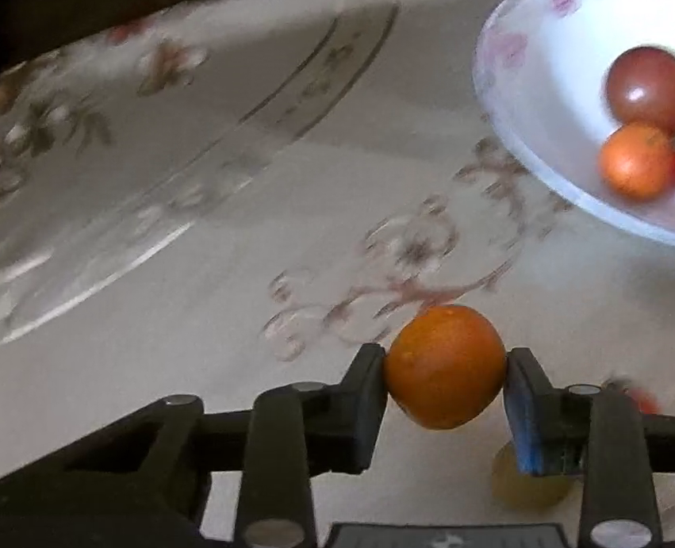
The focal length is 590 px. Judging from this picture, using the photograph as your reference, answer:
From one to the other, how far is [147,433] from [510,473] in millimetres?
124

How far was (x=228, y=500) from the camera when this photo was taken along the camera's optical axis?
18.8cm

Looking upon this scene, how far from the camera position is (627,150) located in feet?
0.658

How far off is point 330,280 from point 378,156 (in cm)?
6.4

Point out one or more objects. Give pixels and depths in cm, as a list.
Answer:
- bowl (505,44): 24.5 cm
- flowered cloth (164,211): 25.7 cm

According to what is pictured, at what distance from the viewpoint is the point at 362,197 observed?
247 millimetres

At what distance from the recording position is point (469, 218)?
9.22 inches

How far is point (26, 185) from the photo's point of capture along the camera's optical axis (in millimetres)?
278

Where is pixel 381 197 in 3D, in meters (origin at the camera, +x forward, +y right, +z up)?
(0.246, 0.018, 0.032)

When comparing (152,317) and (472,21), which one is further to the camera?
(472,21)

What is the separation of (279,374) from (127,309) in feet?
0.236

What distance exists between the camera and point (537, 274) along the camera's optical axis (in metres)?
0.216

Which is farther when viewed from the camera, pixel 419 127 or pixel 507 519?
pixel 419 127

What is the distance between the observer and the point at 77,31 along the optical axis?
31.6 centimetres

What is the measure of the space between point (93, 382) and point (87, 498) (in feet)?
0.531

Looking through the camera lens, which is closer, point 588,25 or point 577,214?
point 577,214

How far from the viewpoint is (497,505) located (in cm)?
17.6

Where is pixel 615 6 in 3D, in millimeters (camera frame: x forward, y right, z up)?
(261, 142, 140)
